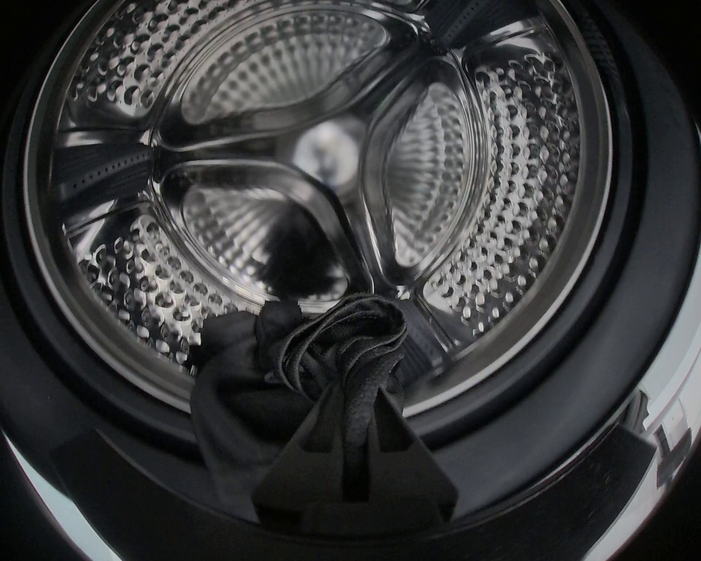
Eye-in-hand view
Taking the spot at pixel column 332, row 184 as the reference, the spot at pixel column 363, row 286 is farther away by 102 mm.
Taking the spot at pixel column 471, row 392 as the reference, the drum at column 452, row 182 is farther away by 174 mm.
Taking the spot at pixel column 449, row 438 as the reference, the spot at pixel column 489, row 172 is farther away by 153 mm.
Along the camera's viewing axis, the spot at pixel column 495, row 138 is 201 mm out.
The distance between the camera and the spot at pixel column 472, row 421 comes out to 83 mm.
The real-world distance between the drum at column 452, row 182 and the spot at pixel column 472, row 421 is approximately 322 mm.
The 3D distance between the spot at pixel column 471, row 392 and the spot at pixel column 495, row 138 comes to 339 mm.
